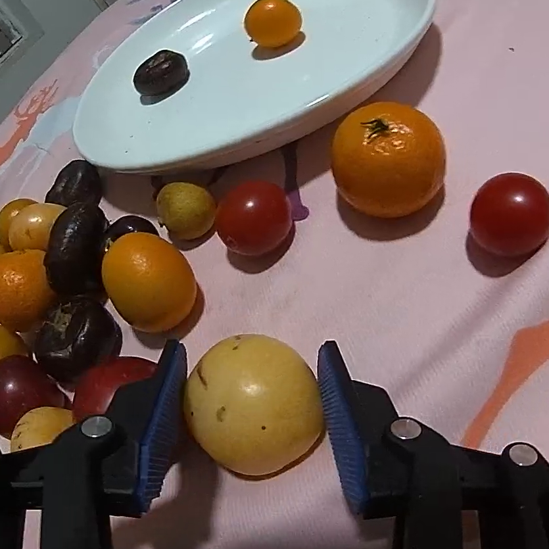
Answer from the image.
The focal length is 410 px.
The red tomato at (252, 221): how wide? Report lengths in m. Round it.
0.03

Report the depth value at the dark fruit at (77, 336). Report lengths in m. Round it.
0.16

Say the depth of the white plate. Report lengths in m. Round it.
0.24

